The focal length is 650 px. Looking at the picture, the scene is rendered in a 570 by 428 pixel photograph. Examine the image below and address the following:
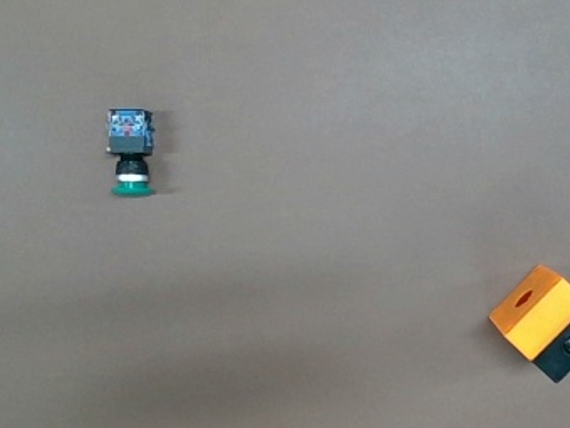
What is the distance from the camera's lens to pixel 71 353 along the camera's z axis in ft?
2.22

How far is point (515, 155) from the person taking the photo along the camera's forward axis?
60.5 cm

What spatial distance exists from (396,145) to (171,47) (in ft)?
0.76

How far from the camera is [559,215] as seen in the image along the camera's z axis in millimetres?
606

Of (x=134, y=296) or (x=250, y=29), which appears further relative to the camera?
(x=134, y=296)

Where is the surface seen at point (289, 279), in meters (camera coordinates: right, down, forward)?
(0.005, 0.065, 0.643)

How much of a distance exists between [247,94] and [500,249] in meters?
0.28

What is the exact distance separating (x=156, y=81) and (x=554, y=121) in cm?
37.9

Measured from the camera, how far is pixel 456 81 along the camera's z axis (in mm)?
605

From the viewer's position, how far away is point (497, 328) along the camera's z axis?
0.58 m

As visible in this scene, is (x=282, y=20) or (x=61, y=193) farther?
(x=61, y=193)

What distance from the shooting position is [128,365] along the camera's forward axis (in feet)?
2.20

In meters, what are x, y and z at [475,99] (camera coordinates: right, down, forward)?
(0.180, -0.107, 0.605)

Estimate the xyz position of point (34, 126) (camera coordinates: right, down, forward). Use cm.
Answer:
(-24.1, -8.4, 65.6)

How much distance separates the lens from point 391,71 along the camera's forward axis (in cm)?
61.1

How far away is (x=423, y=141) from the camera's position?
614 mm

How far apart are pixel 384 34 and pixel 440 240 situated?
0.661 feet

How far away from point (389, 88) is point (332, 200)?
0.390 feet

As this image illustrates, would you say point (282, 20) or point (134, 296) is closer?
point (282, 20)

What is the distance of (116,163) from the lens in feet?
2.13

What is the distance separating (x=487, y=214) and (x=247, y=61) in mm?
271
